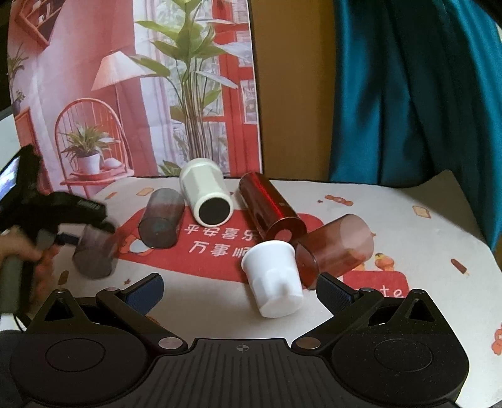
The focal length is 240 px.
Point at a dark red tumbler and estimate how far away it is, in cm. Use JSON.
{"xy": [270, 207], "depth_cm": 33.9}
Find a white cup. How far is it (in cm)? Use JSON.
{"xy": [273, 279], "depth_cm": 22.3}
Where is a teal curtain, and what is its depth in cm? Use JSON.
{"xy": [408, 94], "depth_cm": 30.7}
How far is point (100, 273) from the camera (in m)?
0.297
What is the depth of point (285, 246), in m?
0.253
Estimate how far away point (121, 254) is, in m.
0.349
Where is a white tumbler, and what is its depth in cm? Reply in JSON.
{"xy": [205, 195], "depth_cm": 36.1}
